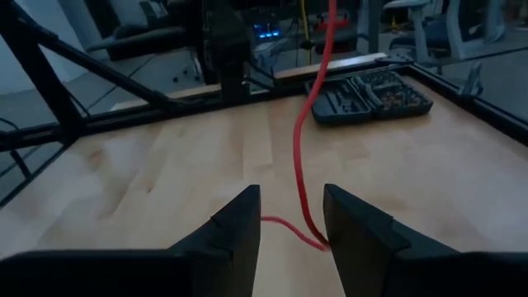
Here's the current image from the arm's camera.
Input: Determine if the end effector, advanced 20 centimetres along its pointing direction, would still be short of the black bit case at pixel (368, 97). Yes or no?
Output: yes
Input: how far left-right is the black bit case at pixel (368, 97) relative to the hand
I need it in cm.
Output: Approximately 15.9 centimetres to the right.
